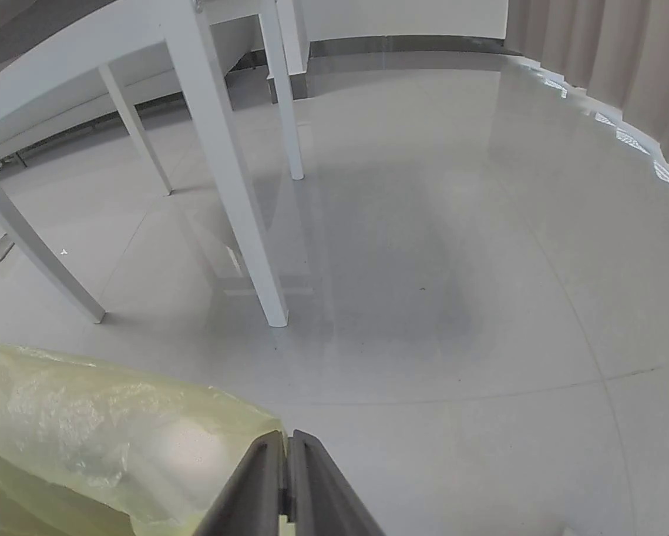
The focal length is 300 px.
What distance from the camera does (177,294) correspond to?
46.1cm

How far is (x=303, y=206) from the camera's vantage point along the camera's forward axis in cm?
59.1

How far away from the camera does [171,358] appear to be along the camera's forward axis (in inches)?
15.03

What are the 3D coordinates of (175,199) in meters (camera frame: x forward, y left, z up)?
(0.662, 0.381, 0.170)

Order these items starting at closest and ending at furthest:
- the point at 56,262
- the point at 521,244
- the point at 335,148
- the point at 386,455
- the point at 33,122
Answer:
the point at 386,455, the point at 56,262, the point at 521,244, the point at 335,148, the point at 33,122

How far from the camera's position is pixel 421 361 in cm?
36.8

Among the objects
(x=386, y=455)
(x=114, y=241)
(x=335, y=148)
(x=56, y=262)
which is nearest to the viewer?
(x=386, y=455)

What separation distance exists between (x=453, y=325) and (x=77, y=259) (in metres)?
0.77

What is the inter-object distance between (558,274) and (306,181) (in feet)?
1.68

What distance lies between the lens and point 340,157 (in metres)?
0.71

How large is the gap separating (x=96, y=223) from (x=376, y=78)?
115.8 cm

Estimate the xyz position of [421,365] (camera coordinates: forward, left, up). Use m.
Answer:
(0.364, -0.109, -0.119)

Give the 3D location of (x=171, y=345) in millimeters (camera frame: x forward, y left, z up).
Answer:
(395, 237, -114)

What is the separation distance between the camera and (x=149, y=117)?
1.19 metres

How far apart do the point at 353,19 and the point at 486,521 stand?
6.295 ft

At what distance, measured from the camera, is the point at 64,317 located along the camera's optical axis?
0.44 metres

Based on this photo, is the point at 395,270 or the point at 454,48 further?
the point at 454,48

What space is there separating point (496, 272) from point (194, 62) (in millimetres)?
468

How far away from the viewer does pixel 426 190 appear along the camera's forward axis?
0.60 metres

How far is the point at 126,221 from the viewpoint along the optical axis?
624 mm

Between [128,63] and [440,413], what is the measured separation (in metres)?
1.34

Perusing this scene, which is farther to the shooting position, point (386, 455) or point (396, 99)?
point (396, 99)

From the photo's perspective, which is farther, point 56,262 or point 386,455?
point 56,262
